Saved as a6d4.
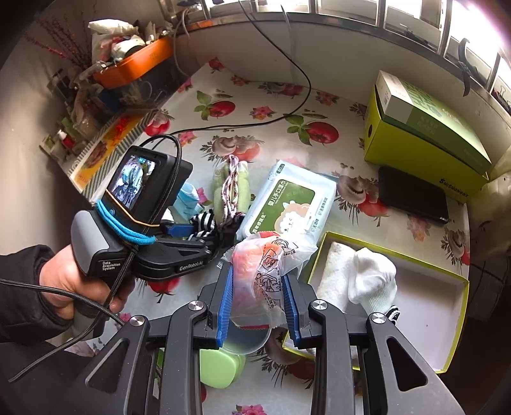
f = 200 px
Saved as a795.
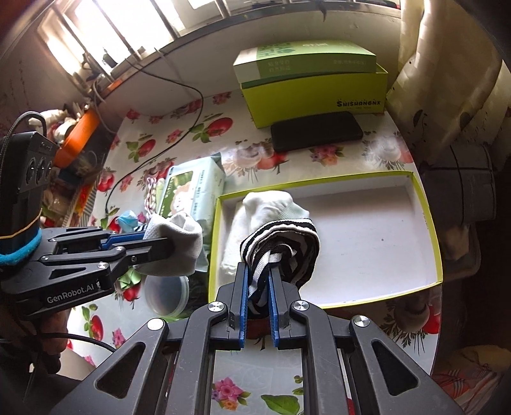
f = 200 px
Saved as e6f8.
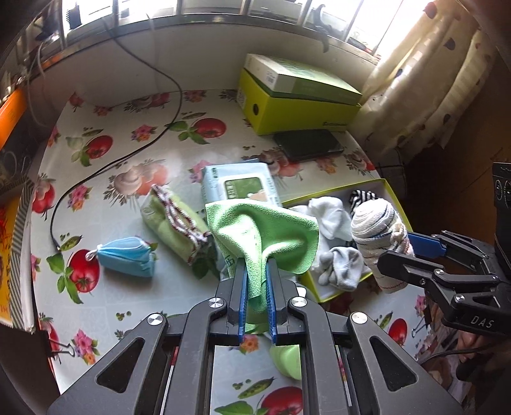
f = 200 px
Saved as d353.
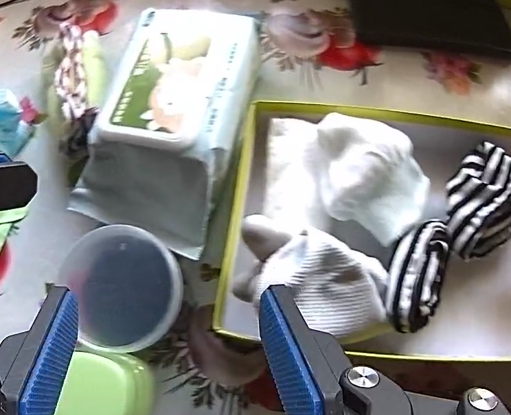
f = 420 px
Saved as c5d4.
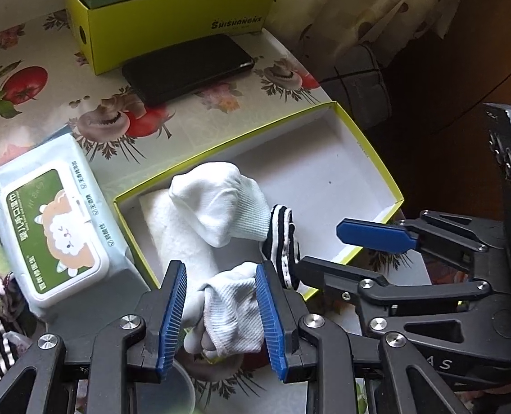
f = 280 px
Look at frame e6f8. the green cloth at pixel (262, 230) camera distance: 0.131 meters
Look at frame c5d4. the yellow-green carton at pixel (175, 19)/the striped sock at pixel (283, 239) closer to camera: the striped sock
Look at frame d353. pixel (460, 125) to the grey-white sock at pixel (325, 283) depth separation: 0.056 meters
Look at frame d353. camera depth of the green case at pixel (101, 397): 0.191 meters
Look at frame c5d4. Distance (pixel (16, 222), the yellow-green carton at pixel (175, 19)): 0.282 meters
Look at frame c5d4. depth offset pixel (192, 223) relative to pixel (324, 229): -0.072 meters
